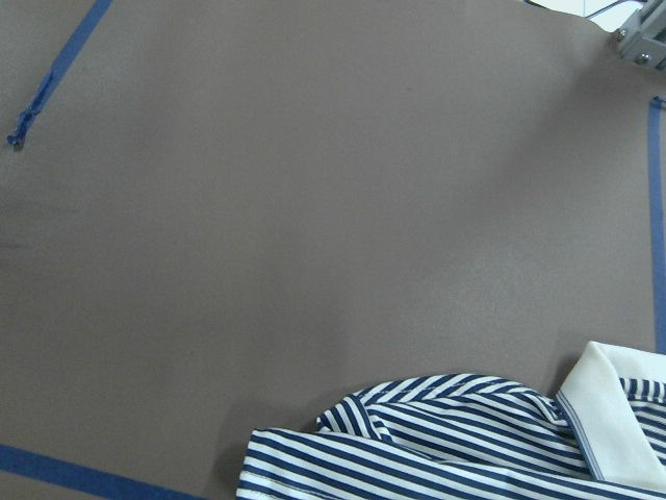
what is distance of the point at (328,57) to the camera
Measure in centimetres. 33.3 centimetres.
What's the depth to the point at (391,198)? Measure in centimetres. 29.8 centimetres.
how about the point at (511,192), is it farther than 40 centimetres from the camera No.
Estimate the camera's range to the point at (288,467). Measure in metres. 0.215 metres.
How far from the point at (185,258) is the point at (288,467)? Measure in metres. 0.119 metres.
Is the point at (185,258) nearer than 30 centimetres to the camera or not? Yes.
